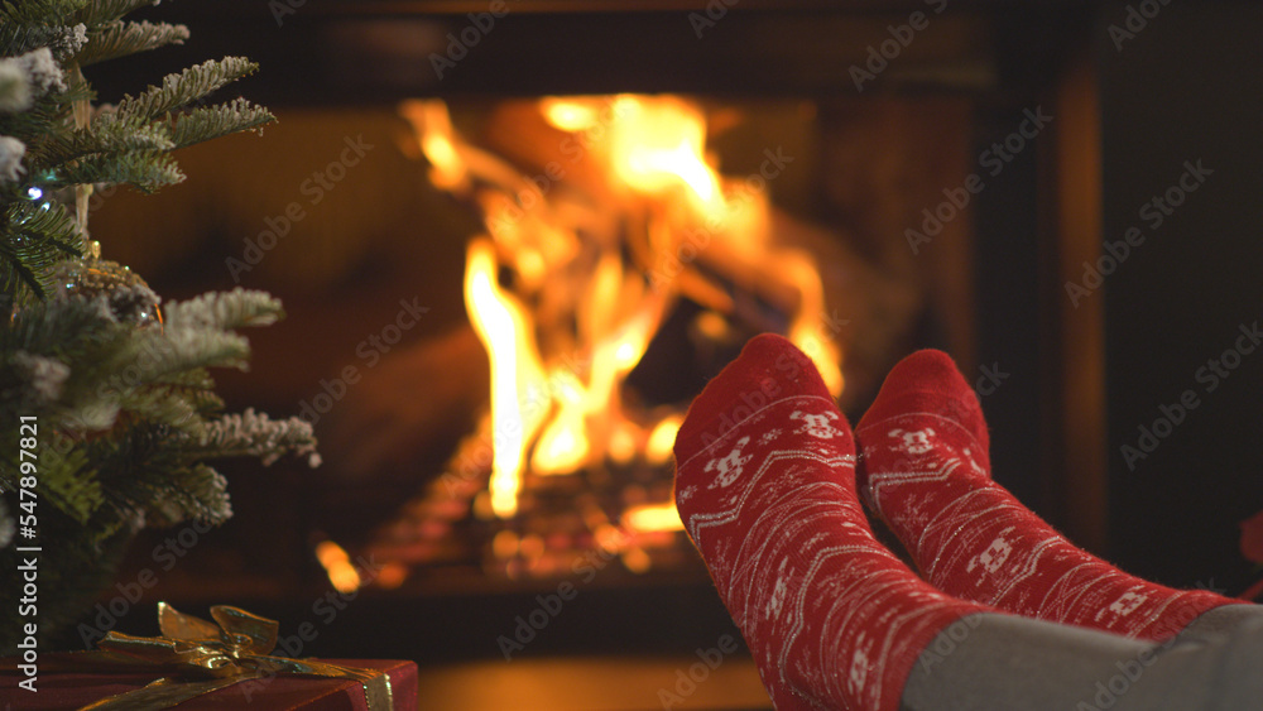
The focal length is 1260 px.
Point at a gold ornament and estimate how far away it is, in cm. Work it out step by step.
Pixel: (109, 288)
Opposite edges: (58, 264), (161, 312)
Span in the image = sqrt((161 - 58)^2 + (312 - 264)^2) = 114 px
Physical span ≈ 6.0 cm
Depth = focal length * physical span / span in the image = 1260 * 6.0 / 114 = 66.3 cm
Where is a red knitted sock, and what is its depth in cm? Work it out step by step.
Pixel: (988, 518)
Opposite edges: (870, 412), (1158, 639)
Span in the image = sqrt((1158 - 870)^2 + (639 - 412)^2) = 367 px
Physical span ≈ 24.4 cm
Depth = focal length * physical span / span in the image = 1260 * 24.4 / 367 = 83.8 cm
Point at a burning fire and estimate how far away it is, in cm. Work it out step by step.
Pixel: (605, 280)
Opposite edges: (518, 549), (628, 95)
Span in the image = sqrt((628 - 518)^2 + (549 - 95)^2) = 467 px
Physical span ≈ 47.7 cm
Depth = focal length * physical span / span in the image = 1260 * 47.7 / 467 = 128.7 cm
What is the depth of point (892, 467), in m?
0.932
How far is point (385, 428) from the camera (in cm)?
126.2
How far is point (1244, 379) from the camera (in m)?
1.154
